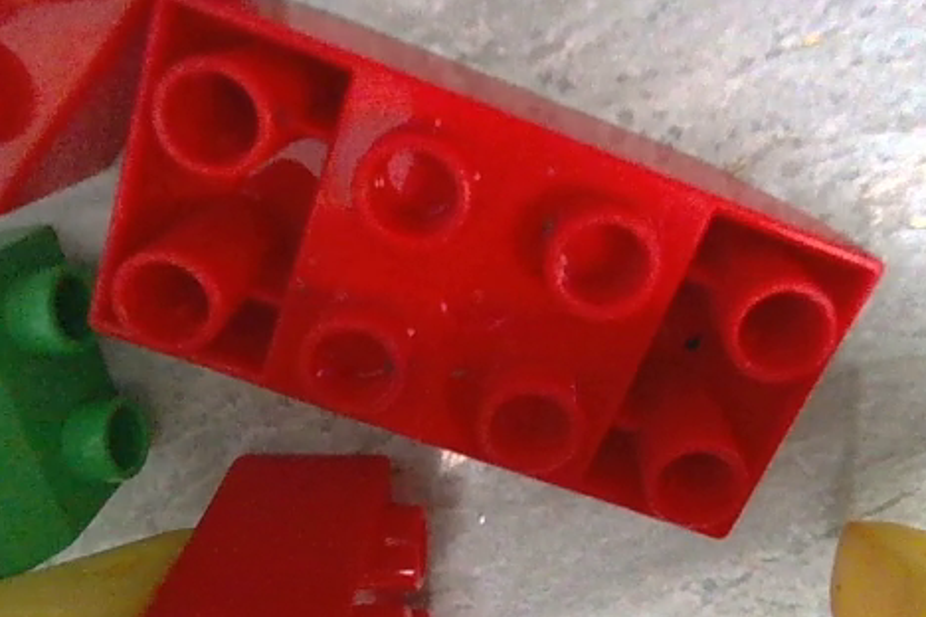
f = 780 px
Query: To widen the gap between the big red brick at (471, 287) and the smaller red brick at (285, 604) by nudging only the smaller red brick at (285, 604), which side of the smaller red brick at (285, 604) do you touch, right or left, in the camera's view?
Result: right
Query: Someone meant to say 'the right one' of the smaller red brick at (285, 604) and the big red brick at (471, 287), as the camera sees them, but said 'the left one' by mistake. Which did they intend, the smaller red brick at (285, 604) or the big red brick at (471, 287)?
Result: the big red brick
